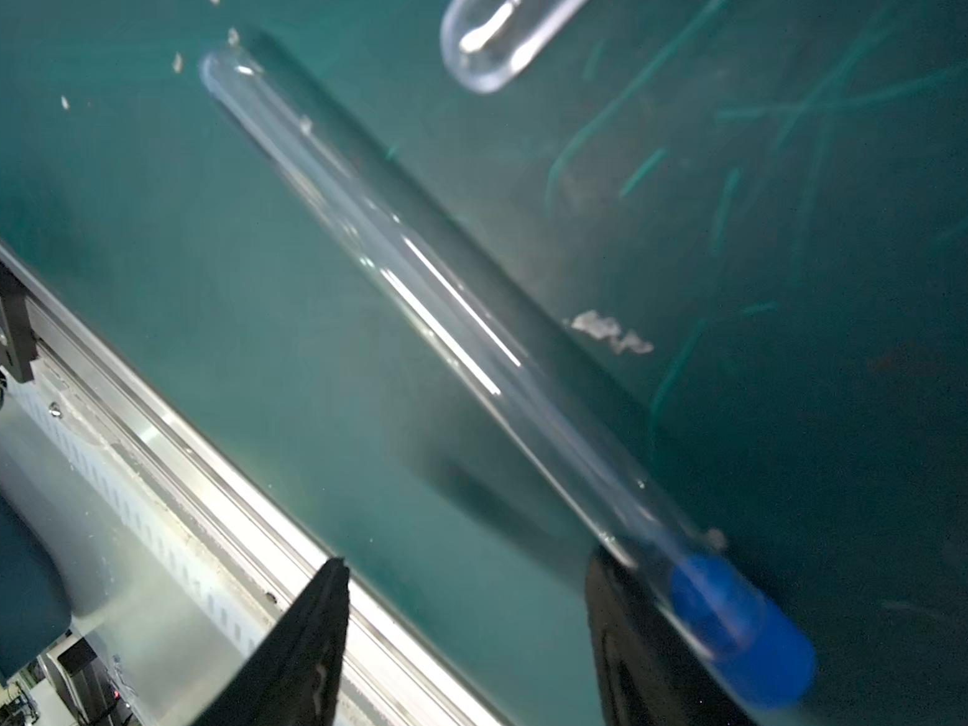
Tell the distance of the fingers tips to the blue stopper located at column 763, row 655. Answer in a sentence.
From the end effector fingertips to the blue stopper located at column 763, row 655 it is 5.8 centimetres.
